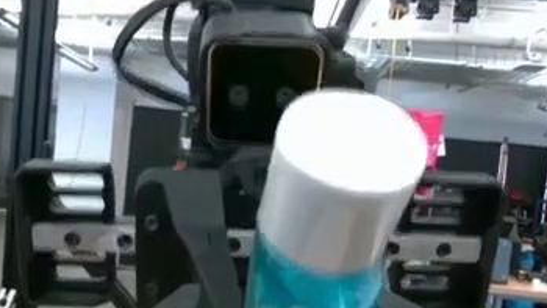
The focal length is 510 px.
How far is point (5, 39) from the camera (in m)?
4.898
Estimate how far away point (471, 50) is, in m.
4.360
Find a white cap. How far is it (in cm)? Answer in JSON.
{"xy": [349, 154], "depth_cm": 7.4}
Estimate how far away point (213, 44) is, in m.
0.187
